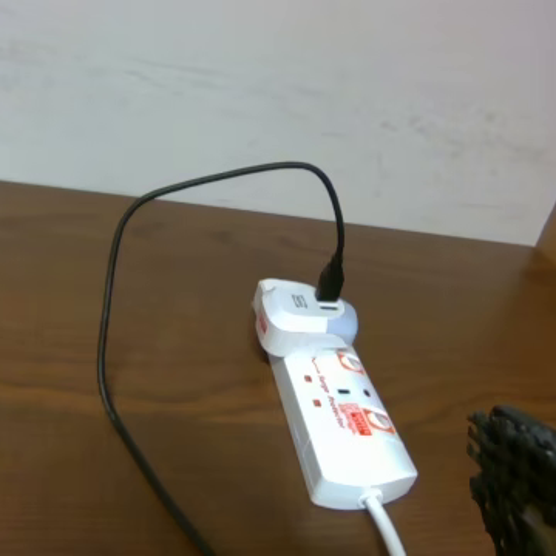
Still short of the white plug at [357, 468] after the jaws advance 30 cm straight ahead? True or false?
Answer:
false
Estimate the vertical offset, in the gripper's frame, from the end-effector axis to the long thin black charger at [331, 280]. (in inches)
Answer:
It's 3.1 in down.
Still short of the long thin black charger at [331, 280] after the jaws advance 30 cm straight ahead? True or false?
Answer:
false
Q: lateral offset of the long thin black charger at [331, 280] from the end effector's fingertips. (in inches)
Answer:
3.1 in right or so.
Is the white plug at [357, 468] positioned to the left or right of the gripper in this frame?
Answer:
Right, no doubt.
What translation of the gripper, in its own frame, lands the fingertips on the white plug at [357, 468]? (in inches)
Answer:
The gripper should go 2.9 in right, 5.3 in down and 5.1 in forward.
